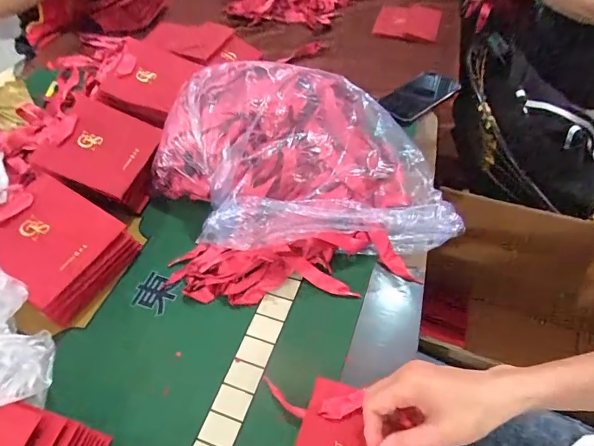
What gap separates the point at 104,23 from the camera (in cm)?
105.8

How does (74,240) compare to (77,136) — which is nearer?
(74,240)

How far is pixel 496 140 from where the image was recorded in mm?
701

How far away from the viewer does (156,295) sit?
1.719 feet

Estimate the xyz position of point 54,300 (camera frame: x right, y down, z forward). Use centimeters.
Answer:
(-29.4, 9.4, 47.4)

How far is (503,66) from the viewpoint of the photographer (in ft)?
2.820

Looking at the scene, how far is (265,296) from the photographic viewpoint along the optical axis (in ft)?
1.677

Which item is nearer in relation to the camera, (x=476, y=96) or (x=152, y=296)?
(x=152, y=296)

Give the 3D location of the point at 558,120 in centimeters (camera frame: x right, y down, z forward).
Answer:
(49.1, -19.2, 76.3)

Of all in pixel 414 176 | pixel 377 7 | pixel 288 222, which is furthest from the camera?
pixel 377 7

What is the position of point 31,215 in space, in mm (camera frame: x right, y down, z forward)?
(-340, -9, 505)

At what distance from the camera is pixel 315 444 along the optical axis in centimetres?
38.4

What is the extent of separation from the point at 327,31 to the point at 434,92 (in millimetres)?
344

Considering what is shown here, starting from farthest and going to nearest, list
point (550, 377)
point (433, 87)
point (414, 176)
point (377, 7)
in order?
point (377, 7) > point (433, 87) > point (414, 176) > point (550, 377)

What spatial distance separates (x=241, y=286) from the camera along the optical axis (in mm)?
507

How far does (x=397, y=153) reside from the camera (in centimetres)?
53.8

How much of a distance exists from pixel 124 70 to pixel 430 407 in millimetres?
683

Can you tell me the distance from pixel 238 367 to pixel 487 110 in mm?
575

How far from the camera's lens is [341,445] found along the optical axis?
38.2 centimetres

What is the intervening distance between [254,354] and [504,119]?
616mm

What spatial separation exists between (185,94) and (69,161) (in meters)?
0.192

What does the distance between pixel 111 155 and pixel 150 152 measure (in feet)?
0.182
